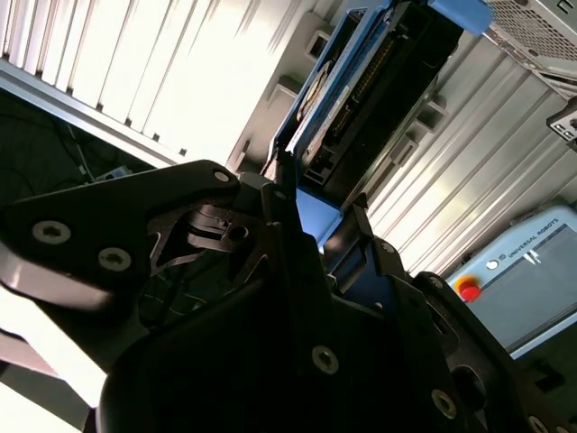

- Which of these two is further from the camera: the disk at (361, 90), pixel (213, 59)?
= pixel (213, 59)
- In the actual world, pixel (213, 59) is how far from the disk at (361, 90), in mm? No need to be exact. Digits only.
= 355
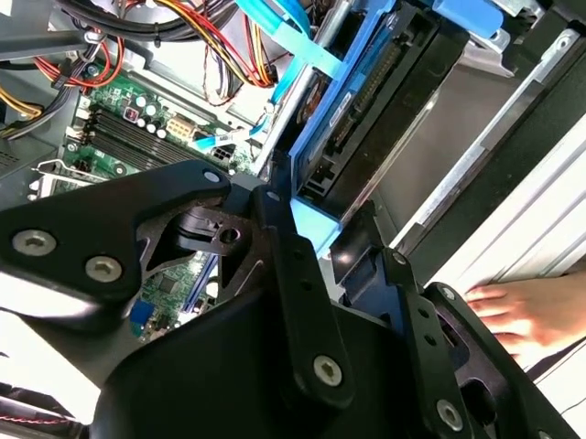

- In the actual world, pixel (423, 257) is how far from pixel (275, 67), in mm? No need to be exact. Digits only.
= 192
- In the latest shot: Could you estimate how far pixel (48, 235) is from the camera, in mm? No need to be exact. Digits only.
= 65
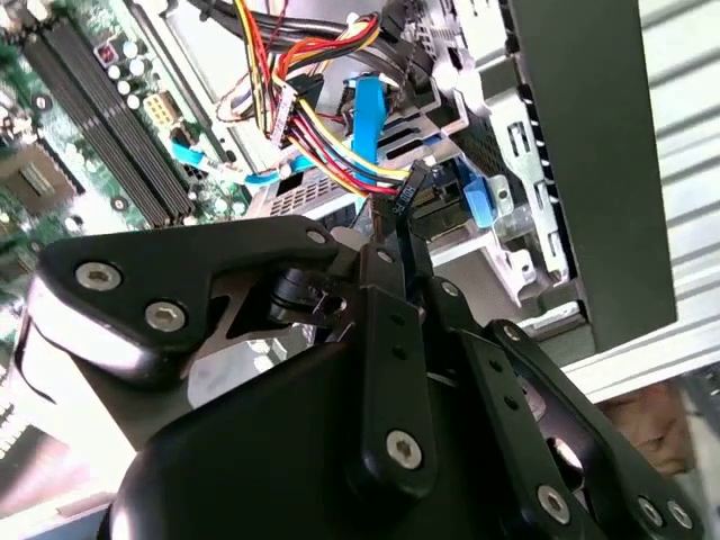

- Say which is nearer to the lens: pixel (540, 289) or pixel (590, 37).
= pixel (590, 37)
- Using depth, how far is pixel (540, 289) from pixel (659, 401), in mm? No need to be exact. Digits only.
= 800
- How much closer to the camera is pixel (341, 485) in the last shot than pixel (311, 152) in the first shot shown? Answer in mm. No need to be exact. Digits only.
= 77
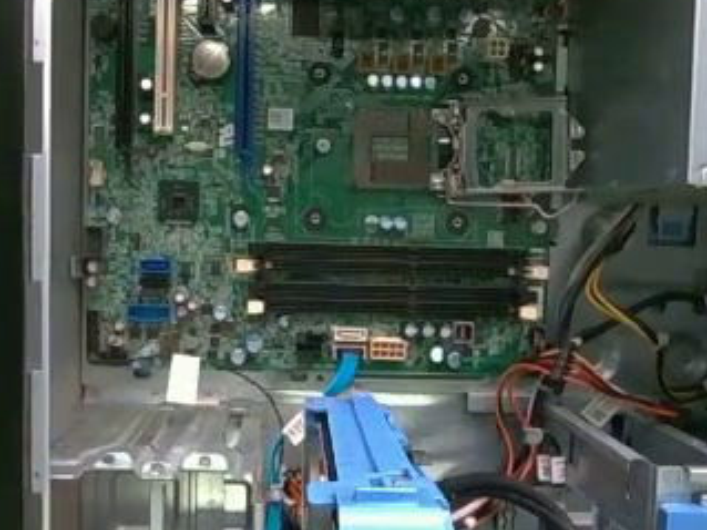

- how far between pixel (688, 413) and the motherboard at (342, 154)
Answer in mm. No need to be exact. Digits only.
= 218
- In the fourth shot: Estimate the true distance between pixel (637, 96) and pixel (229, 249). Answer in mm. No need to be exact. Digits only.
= 212
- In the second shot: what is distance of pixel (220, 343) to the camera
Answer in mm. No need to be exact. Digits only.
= 67
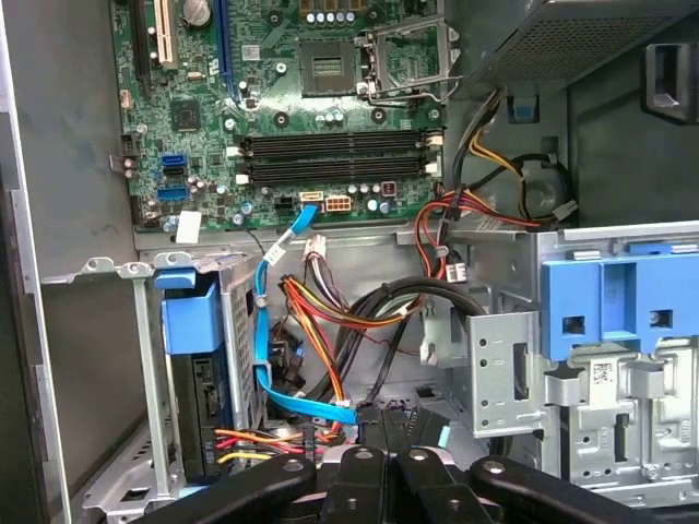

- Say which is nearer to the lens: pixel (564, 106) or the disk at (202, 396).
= disk at (202, 396)
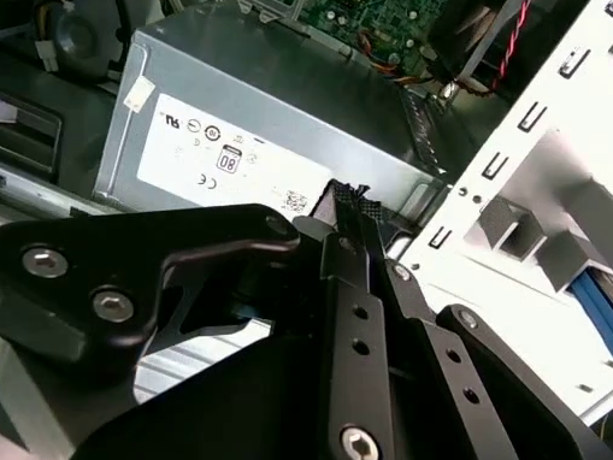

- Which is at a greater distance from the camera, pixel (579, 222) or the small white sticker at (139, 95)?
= pixel (579, 222)
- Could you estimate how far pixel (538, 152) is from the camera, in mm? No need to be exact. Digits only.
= 351
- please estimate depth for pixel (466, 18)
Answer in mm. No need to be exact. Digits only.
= 224
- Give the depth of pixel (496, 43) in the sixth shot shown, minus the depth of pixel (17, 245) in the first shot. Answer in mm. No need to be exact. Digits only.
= 113
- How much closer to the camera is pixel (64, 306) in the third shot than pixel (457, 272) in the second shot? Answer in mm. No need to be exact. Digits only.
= 340
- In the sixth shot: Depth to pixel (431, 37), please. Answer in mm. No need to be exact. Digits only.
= 247
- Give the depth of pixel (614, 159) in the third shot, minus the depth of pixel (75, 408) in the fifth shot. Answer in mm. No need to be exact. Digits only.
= -91
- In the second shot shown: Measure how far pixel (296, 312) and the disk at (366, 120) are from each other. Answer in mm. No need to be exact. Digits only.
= 86
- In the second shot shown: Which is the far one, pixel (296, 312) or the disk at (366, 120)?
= disk at (366, 120)
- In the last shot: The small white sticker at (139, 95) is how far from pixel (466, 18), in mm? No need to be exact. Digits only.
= 153
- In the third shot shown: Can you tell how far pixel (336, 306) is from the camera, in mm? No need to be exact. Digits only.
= 111
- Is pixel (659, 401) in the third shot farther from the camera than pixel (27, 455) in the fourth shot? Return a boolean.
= true
